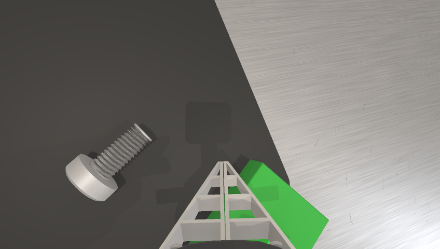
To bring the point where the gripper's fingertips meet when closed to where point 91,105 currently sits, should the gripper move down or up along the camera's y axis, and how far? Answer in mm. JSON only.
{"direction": "up", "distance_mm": 42}

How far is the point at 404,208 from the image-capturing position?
294mm

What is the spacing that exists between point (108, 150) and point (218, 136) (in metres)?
0.10

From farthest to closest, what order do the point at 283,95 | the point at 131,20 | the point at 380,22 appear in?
the point at 380,22
the point at 283,95
the point at 131,20

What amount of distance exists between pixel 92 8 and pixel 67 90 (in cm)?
7.2

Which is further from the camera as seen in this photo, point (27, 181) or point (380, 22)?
point (380, 22)

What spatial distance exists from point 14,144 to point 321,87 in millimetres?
291

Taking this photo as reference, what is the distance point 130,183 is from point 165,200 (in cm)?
3.5

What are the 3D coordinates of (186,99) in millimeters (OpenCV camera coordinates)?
(-32, -23, 220)

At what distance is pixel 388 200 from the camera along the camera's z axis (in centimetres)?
28.7

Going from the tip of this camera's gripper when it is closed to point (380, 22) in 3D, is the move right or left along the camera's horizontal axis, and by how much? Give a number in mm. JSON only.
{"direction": "right", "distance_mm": 197}

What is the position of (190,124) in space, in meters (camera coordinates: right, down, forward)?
(-0.027, 0.000, 0.221)

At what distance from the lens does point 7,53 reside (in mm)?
182

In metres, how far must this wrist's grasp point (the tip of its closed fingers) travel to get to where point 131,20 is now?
0.15

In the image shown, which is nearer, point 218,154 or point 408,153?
point 218,154

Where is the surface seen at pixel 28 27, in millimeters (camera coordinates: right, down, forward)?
(-151, -77, 186)

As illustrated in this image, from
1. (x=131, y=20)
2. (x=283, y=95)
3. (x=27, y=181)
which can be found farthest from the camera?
(x=283, y=95)

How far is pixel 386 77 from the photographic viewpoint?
29.3 centimetres

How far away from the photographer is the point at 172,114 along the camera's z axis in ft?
0.71

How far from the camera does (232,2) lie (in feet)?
0.78

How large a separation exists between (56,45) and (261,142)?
0.20 metres

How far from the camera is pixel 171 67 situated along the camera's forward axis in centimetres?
21.7

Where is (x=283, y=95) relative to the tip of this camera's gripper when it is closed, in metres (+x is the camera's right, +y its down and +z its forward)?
(0.065, -0.056, 0.097)

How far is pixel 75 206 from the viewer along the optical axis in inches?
7.54

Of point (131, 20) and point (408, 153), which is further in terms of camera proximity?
point (408, 153)

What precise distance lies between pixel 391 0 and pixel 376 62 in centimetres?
8.8

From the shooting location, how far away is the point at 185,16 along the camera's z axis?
0.22m
